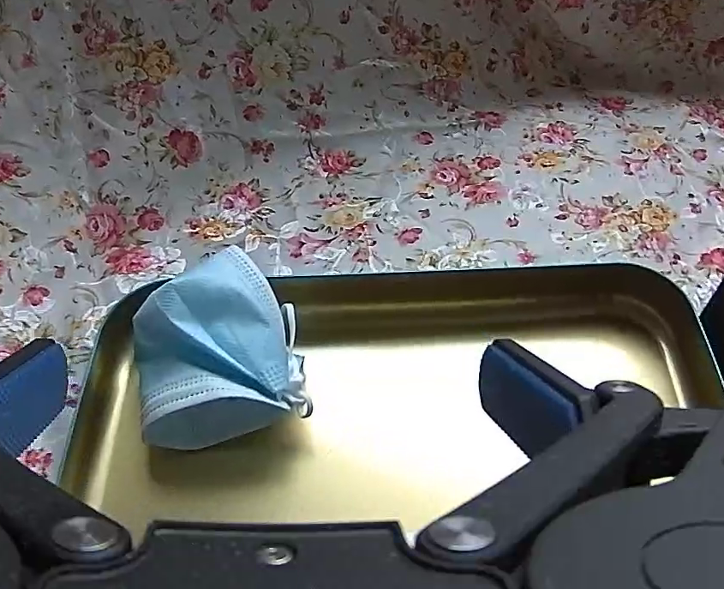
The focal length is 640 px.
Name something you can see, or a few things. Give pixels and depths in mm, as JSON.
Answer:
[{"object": "mask", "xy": [214, 357], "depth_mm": 277}, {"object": "tin", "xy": [655, 314], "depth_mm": 323}]

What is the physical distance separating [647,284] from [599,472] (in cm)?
27.0

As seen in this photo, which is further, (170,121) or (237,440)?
(170,121)

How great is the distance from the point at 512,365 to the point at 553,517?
5.7 cm

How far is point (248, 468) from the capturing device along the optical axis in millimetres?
287

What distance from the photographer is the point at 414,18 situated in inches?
17.78

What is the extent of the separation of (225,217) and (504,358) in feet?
1.03

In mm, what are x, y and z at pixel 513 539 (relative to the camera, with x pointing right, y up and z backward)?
(17, -27, -66)

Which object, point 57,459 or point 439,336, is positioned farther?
point 439,336

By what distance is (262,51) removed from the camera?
420mm

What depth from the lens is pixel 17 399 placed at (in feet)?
0.35

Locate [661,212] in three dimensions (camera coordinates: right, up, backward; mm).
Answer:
(203, 48, -396)

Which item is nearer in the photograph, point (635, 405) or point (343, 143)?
point (635, 405)

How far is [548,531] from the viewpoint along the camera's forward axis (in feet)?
0.22

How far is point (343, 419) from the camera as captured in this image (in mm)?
304

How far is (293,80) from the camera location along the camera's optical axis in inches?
17.05

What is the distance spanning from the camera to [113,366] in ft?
1.00

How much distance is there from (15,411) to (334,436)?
202 mm
